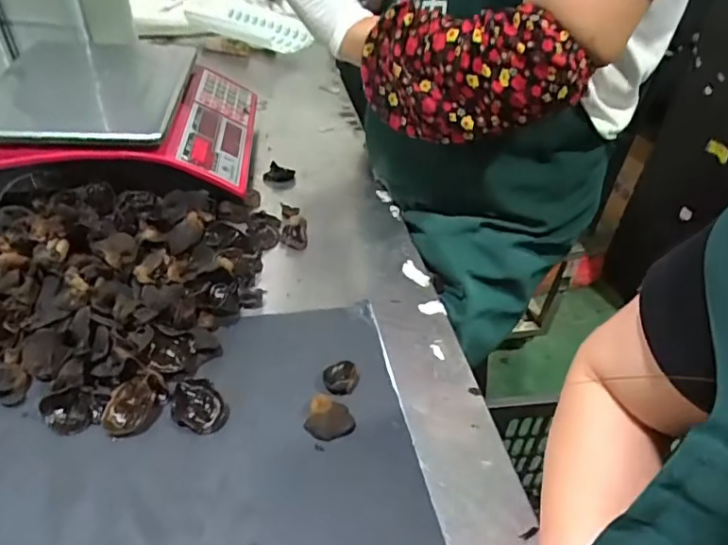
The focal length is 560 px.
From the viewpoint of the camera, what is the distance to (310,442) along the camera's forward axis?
1.556 ft

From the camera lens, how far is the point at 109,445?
1.519 ft

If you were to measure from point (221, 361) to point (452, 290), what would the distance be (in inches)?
11.47

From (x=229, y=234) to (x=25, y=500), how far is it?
1.062 feet

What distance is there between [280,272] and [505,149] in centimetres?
31.2

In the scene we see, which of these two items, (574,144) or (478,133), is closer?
(478,133)

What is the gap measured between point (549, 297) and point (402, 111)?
1269mm

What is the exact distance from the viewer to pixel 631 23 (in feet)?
3.58

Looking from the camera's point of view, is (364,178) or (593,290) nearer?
(364,178)

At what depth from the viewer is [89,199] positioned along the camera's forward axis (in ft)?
2.30

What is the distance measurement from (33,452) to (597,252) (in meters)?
2.60

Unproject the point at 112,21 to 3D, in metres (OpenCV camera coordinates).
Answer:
(-0.447, -0.447, 1.013)

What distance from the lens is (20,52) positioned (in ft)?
3.66

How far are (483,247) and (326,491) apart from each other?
37.6 centimetres

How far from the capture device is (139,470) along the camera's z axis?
44.4 cm

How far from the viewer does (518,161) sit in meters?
0.72

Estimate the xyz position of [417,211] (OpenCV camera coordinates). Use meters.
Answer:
(0.072, -0.082, 0.757)

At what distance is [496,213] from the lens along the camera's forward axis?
0.72 meters

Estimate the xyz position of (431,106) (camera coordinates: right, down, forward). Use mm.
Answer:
(76, -188, 641)

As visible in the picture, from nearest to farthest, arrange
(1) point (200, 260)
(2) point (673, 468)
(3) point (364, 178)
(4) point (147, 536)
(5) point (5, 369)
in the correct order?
(2) point (673, 468) < (4) point (147, 536) < (5) point (5, 369) < (1) point (200, 260) < (3) point (364, 178)

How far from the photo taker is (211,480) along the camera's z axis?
0.44 meters

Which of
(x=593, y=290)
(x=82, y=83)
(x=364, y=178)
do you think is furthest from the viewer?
(x=593, y=290)

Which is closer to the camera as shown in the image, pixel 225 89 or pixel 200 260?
pixel 200 260
